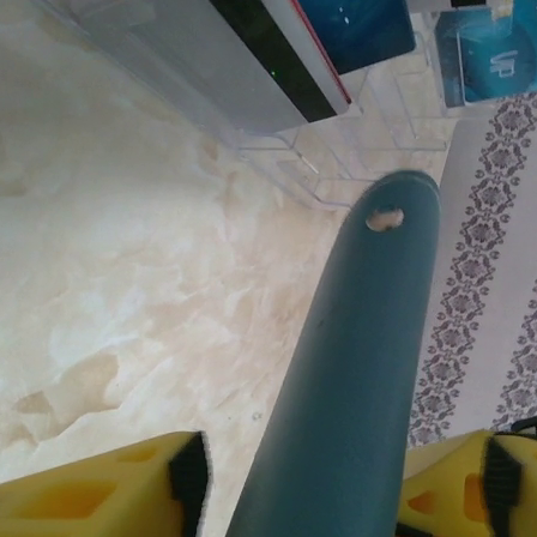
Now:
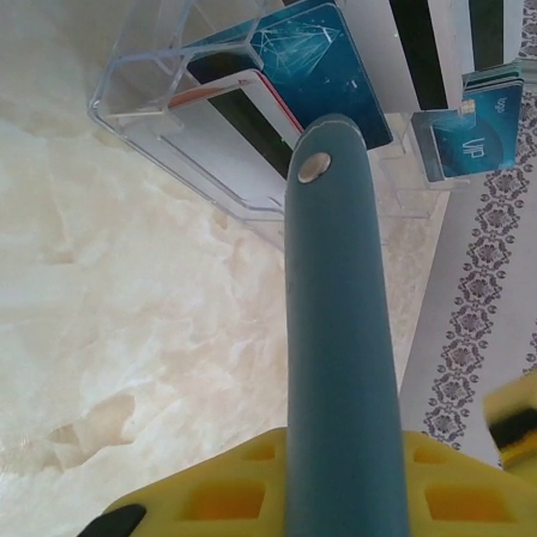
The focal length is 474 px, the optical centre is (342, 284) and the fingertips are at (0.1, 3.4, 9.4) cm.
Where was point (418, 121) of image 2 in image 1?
[444, 27]
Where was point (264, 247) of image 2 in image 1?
[261, 183]
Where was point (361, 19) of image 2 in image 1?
out of view
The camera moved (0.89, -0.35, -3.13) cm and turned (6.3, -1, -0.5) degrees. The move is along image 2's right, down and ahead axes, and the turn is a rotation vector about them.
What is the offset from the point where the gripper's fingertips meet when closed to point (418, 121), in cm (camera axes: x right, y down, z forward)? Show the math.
In image 1: (444, 27)
Lens distortion: small
Corrected for the turn = (444, 27) rotated by (-6.3, 1, 0.5) degrees = (449, 91)
Shift in x = 449 - 418 = 31 px
Pixels from centre = 449 - 342 = 107 px
Depth = (focal length * move right - pixels from centre * move ahead) / shift = (474 * 0.89 - 107 * (-3.13)) / 31 = (421.86 - (-334.91)) / 31 = 756.77 / 31 = 24.4 cm
Right of the camera = (x - centre x) * depth / focal length = (418 - 342) * 24.4 / 474 = 3.9 cm
Down from the camera = (y - centre y) * depth / focal length = (121 - 284) * 24.4 / 474 = -8.4 cm
From the fingertips = (right, down, depth) - fingertips = (3.9, -8.4, 24.4) - (0.1, 3.4, 9.4) = (3.8, -11.8, 15.0) cm
If I closed now, would that point be between the fingertips? no
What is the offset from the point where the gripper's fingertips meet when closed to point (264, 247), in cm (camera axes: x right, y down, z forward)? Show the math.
In image 1: (261, 183)
Lens distortion: small
Corrected for the turn = (261, 183) rotated by (-6.3, 1, 0.5) degrees = (271, 236)
Shift in y = 236 - 247 = -11 px
Pixels from centre = 236 - 284 = -48 px
Depth = (focal length * move down - pixels from centre * move ahead) / shift = (474 * (-0.35) - (-48) * (-3.13)) / (-11) = (-165.9 - 150.24) / (-11) = -316.14 / (-11) = 28.7 cm
Right of the camera = (x - centre x) * depth / focal length = (264 - 342) * 28.7 / 474 = -4.7 cm
Down from the camera = (y - centre y) * depth / focal length = (247 - 284) * 28.7 / 474 = -2.2 cm
From the fingertips = (right, down, depth) - fingertips = (-4.7, -2.2, 28.7) - (0.1, 3.4, 9.4) = (-4.8, -5.6, 19.3) cm
If I closed now, would that point be between the fingertips? no
